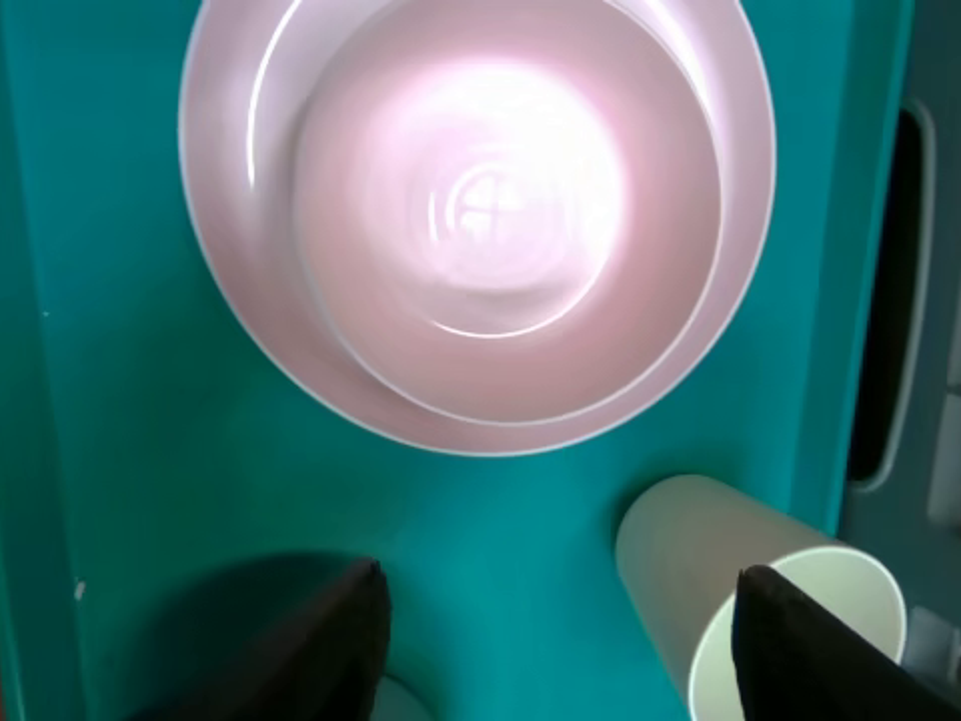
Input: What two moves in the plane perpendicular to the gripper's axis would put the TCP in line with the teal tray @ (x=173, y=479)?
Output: left 12.8 centimeters / down 5.6 centimeters
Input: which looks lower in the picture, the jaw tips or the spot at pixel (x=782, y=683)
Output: the spot at pixel (x=782, y=683)
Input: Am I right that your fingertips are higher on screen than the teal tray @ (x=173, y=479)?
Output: no
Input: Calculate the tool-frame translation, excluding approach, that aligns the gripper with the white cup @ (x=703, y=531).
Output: right 4.7 centimeters / down 7.5 centimeters
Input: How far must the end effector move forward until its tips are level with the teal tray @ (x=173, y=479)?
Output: about 10.3 centimeters
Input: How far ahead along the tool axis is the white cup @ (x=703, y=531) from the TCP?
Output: about 10.1 centimeters
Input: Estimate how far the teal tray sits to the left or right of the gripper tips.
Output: left 12.8 centimeters
